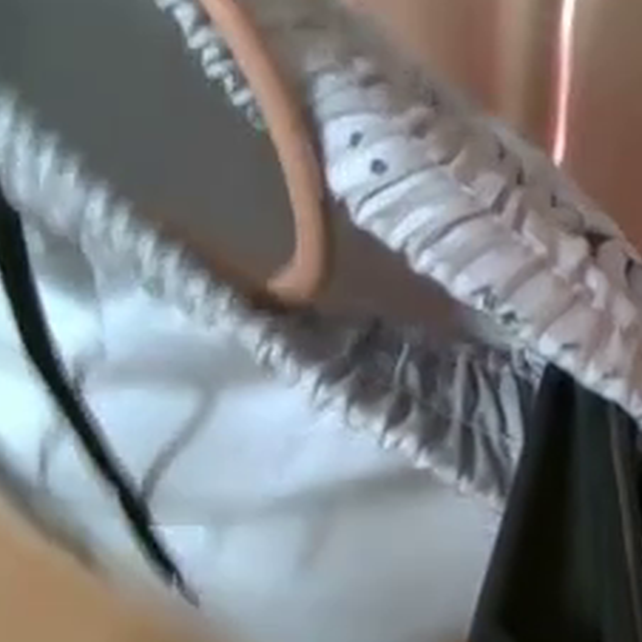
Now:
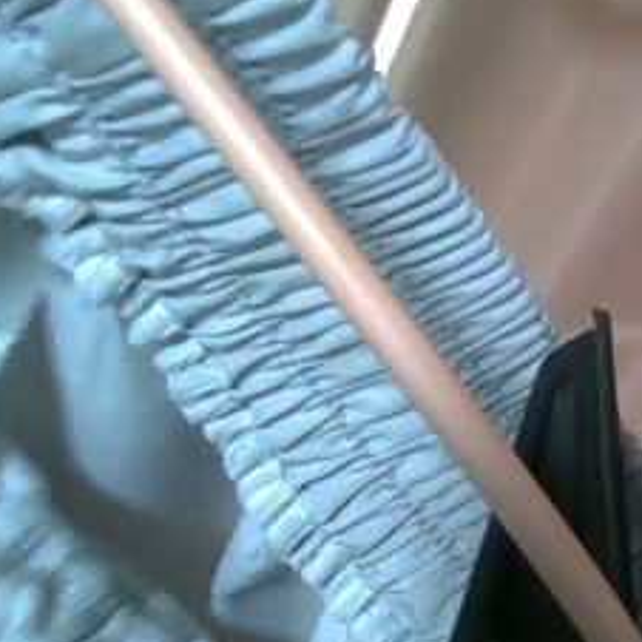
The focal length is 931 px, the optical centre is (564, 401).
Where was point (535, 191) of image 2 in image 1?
out of view
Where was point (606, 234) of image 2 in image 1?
out of view
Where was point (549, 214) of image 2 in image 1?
out of view
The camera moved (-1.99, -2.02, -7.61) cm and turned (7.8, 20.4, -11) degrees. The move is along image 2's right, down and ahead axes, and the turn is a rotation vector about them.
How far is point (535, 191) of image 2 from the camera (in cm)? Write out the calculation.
Match in image 1: out of view, so can't triangulate
Depth ≈ 69.8 cm
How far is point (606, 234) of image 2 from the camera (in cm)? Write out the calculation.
Match in image 1: out of view, so can't triangulate
Depth ≈ 69.2 cm
